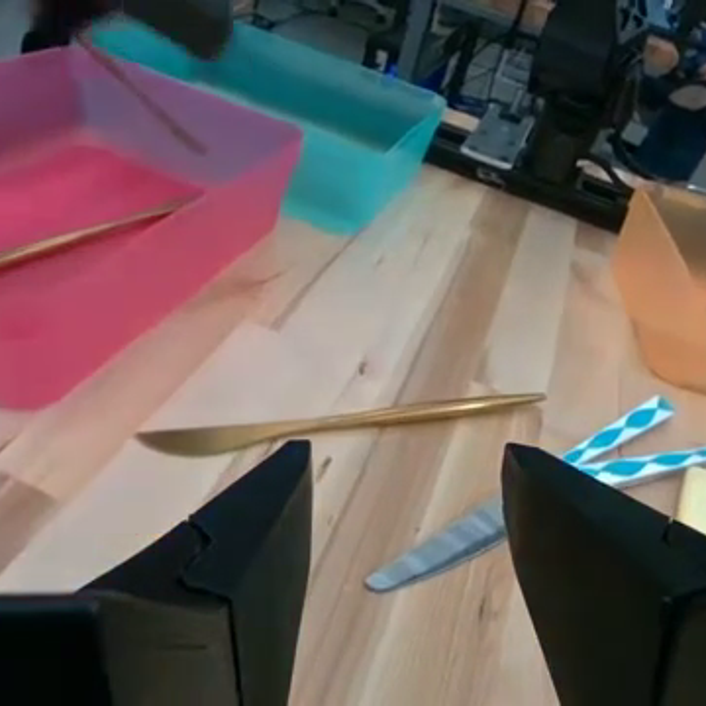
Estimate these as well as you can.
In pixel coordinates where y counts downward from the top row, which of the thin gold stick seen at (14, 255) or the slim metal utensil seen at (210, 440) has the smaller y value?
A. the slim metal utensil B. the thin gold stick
B.
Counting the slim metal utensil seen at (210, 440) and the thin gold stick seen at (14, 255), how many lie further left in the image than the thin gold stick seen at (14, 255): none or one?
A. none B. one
A.
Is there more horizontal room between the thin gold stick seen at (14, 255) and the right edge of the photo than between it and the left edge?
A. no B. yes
B.
